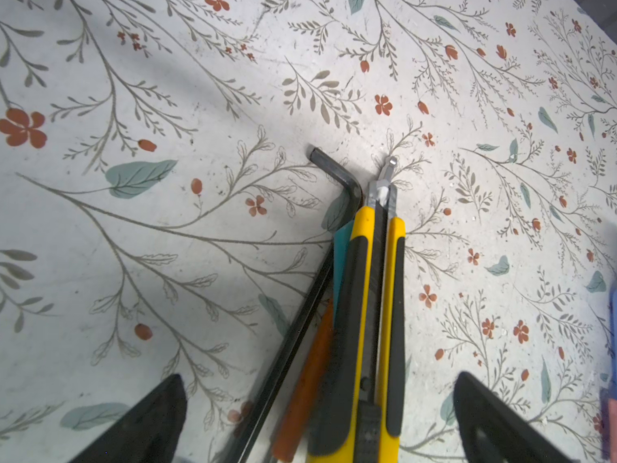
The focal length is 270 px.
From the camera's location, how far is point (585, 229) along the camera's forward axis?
26.4 centimetres

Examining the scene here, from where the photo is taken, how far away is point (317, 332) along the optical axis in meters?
0.156

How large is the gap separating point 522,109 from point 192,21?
301mm

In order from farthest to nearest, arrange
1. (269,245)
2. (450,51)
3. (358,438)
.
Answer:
1. (450,51)
2. (269,245)
3. (358,438)

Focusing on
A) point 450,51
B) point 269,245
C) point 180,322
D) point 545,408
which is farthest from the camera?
point 450,51

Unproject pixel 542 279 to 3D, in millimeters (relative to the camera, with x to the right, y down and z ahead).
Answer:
(203, 39, 228)

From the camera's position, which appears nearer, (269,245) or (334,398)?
(334,398)

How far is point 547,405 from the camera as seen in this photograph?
20.3 centimetres

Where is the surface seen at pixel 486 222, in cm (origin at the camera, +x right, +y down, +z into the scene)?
(14.7, -0.7, 22.0)

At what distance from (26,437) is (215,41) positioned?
204mm

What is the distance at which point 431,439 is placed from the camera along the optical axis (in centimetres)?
16.7

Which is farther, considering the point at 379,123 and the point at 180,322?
the point at 379,123

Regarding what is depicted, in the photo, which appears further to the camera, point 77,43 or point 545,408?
point 545,408

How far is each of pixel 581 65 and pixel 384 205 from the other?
38.6 cm

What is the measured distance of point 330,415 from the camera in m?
0.116

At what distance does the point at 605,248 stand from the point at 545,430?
7.56 inches

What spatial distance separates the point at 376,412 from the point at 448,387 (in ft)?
0.298

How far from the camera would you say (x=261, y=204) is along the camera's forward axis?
162 mm

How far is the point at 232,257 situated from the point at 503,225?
220 mm

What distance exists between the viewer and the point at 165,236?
143 mm

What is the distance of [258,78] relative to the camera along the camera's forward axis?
17.8 cm

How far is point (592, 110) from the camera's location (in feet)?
1.032

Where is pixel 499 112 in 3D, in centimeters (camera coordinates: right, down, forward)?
(18.2, -10.6, 25.4)
